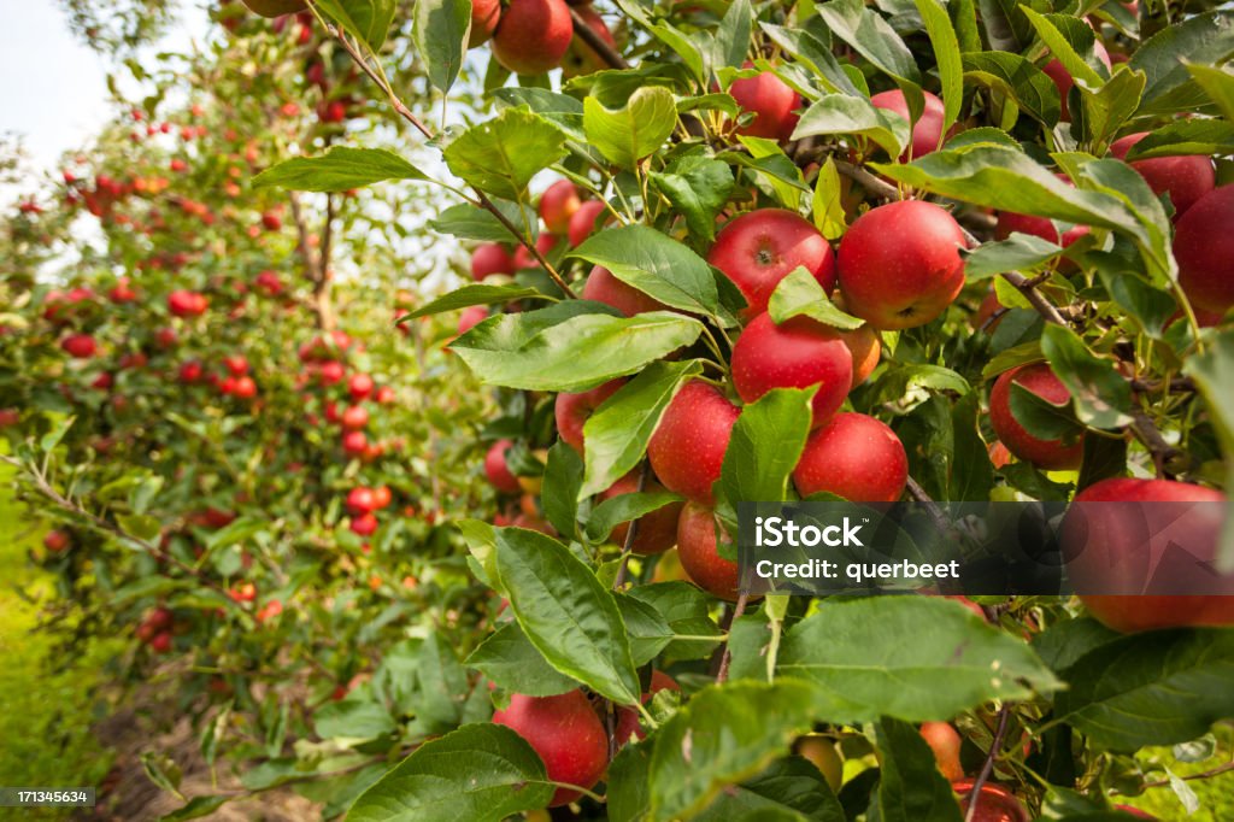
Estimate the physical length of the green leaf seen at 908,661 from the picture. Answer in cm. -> 10.1
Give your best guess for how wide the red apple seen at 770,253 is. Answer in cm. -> 6.7
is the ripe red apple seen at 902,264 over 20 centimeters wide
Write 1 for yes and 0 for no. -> 0
